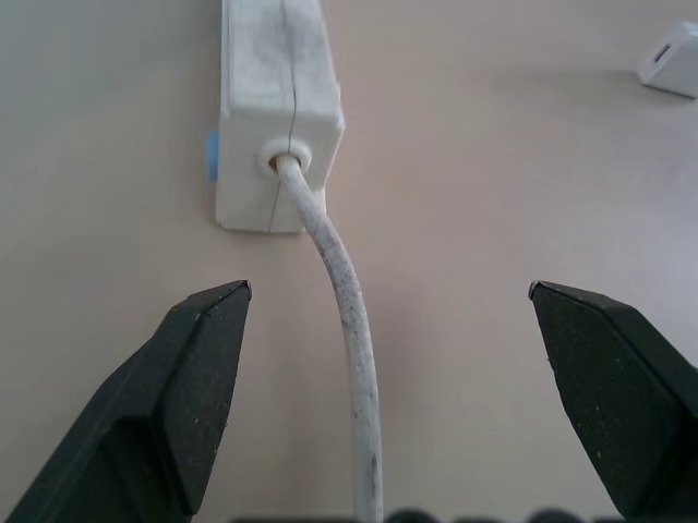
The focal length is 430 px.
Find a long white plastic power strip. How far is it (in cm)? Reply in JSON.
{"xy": [279, 89], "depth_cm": 12.4}
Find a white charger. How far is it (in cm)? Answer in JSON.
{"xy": [670, 70], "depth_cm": 27.5}
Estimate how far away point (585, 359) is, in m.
0.081
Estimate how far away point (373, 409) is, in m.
0.097
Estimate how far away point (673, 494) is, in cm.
6.3
